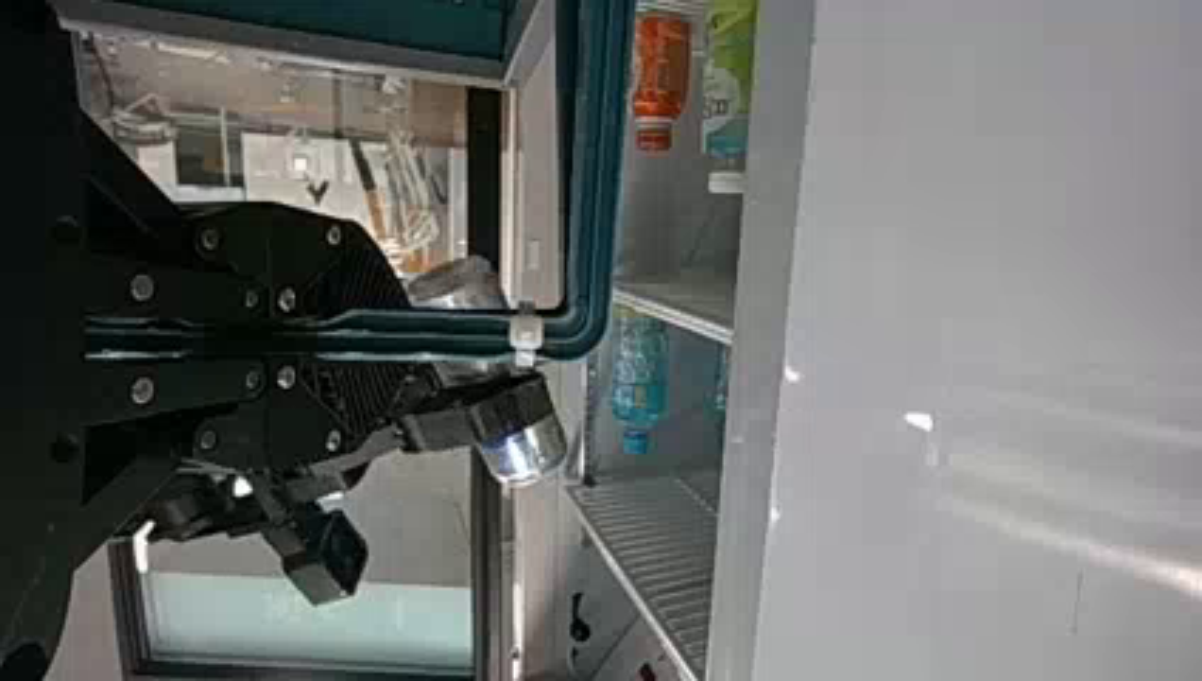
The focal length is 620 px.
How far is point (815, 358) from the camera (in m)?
0.290
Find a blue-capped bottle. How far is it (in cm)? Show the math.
Pixel: (639, 344)
Edge pixels: (613, 379), (664, 382)
Size in the image = sqrt((664 - 613)**2 + (382 - 379)**2) = 51 px
Real size ~ 6.0 cm
Depth = focal length * real size / size in the image = 620 * 6.0 / 51 = 72.9 cm
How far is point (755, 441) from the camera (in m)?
0.304
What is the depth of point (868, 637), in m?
0.338
